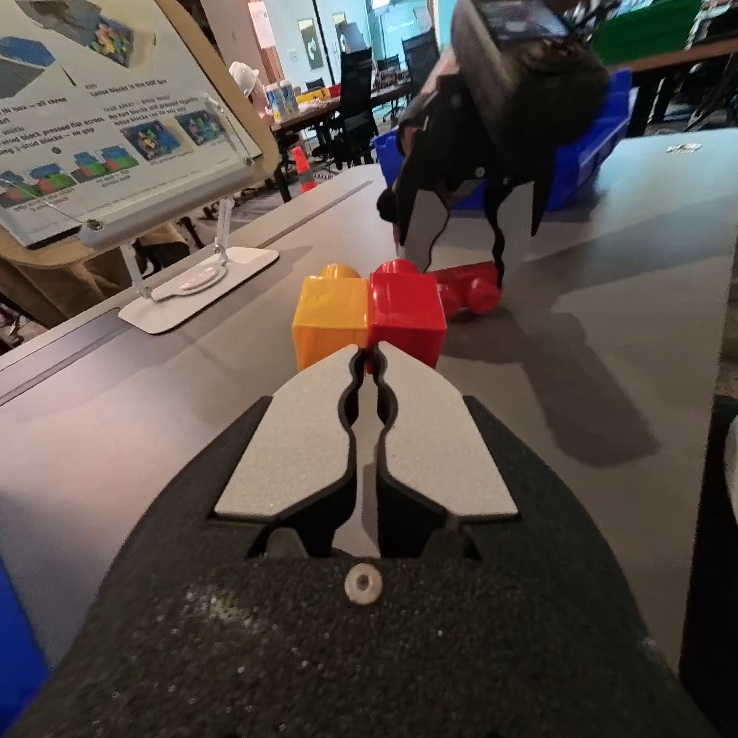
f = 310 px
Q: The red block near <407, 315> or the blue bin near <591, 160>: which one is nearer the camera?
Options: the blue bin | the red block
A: the red block
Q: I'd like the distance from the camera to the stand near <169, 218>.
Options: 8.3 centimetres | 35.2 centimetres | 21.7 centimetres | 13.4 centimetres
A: 35.2 centimetres
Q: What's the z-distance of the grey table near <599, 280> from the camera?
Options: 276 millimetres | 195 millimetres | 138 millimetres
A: 276 millimetres
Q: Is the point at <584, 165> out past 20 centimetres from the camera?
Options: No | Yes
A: Yes
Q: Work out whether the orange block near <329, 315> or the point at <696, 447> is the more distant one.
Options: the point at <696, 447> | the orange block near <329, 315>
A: the point at <696, 447>
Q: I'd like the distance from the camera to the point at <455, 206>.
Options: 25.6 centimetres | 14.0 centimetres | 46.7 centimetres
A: 46.7 centimetres
